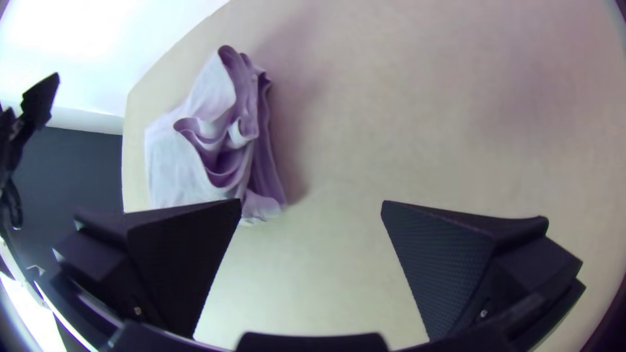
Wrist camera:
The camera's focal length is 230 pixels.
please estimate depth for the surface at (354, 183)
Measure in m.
0.185 metres.
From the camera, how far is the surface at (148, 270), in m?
0.043 metres.
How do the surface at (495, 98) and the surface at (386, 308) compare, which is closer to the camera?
The surface at (495, 98).
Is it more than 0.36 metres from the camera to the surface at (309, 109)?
No.
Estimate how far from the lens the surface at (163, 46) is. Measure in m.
0.423 metres.
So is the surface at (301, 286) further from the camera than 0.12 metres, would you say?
Yes.
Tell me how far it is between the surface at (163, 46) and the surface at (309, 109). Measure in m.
0.471 metres.
